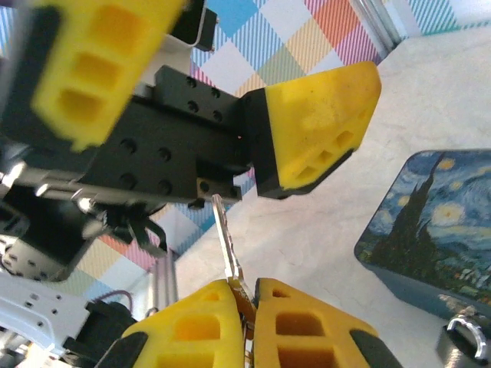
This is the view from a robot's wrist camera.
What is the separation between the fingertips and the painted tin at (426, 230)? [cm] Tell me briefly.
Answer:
The gap is 19.9 cm.
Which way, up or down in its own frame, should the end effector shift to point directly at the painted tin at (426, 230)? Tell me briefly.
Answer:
Go down.
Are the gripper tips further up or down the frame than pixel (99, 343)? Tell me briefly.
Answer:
The gripper tips are further up in the frame.
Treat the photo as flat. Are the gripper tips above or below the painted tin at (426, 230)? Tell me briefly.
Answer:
The gripper tips appear below the painted tin at (426, 230) in the photo.
